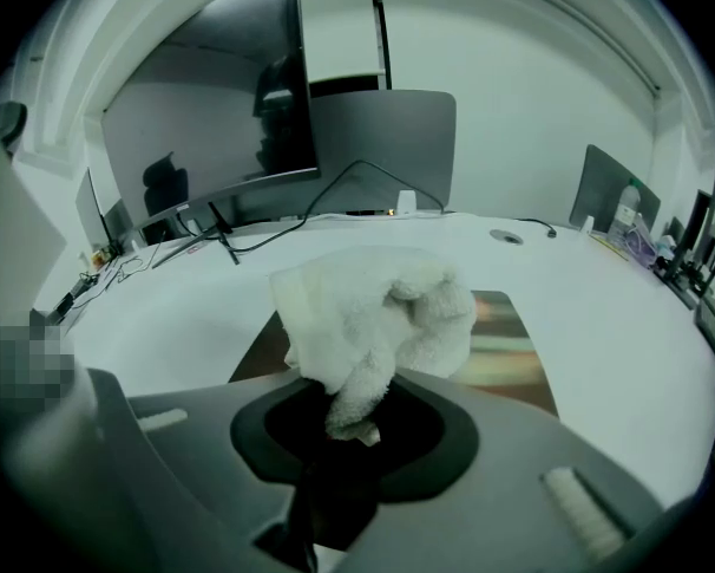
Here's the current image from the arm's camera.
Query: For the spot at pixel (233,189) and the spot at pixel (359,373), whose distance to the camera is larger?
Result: the spot at pixel (233,189)
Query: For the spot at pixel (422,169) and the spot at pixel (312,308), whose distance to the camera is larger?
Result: the spot at pixel (422,169)
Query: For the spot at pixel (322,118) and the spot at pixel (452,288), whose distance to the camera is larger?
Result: the spot at pixel (322,118)
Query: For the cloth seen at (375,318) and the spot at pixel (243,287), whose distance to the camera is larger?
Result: the spot at pixel (243,287)
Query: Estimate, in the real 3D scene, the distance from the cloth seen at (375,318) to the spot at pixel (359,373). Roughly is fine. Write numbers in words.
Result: three centimetres
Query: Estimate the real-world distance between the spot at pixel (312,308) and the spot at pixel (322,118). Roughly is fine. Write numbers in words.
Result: thirty-one centimetres
